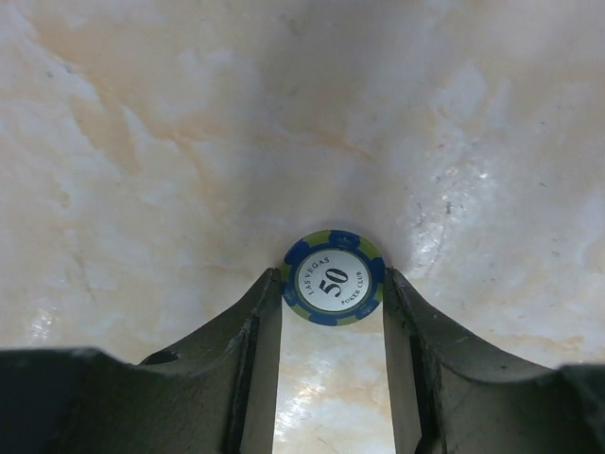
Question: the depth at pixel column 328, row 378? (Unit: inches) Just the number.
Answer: 6.8

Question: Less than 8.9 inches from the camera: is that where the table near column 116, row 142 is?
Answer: Yes

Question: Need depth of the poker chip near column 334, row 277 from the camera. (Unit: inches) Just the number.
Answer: 5.8

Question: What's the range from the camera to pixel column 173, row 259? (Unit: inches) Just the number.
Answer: 6.1

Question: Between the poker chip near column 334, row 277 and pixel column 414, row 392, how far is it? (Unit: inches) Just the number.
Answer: 2.7

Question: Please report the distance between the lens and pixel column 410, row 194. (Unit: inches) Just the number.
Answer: 5.3

